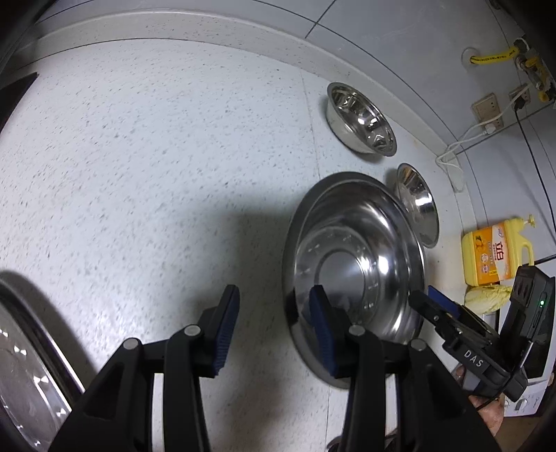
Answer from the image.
Which is the far one, point (215, 324) or the small deep bowl @ (360, 122)? -> small deep bowl @ (360, 122)
Point (339, 255) is how far from the camera? Answer in centimeters. Leave out the unit. -> 20.0
Give me the direct distance from the small deep bowl @ (360, 122) to the wider shallow bowl @ (417, 205). Answer in centimeters. Leave out the unit. -> 16.0
What's the depth to the wider shallow bowl @ (417, 205)? Answer in centimeters. Leave out the unit. -> 28.9
Point (442, 118) to point (359, 237), how far? Answer in centimeters. Leave out the unit. -> 45.3
How far apart are point (339, 255) and point (254, 239) in real space, point to point? Answer in centimeters. Leave out the unit. -> 8.5
